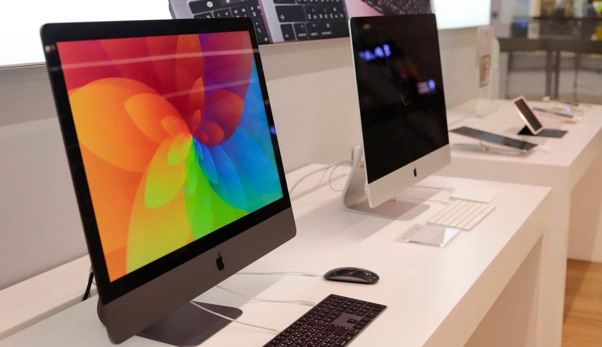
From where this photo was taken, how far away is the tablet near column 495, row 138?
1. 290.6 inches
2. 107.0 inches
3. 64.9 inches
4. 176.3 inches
2. 107.0 inches
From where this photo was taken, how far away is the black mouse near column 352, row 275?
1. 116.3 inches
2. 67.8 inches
2. 67.8 inches
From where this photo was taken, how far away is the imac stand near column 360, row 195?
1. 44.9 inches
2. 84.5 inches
2. 84.5 inches
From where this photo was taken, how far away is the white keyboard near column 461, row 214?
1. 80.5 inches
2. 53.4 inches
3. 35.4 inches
1. 80.5 inches
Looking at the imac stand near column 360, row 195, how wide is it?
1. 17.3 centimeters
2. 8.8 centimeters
1. 17.3 centimeters
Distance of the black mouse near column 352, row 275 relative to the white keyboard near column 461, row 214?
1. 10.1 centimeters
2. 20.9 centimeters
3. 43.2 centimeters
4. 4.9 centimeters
3. 43.2 centimeters
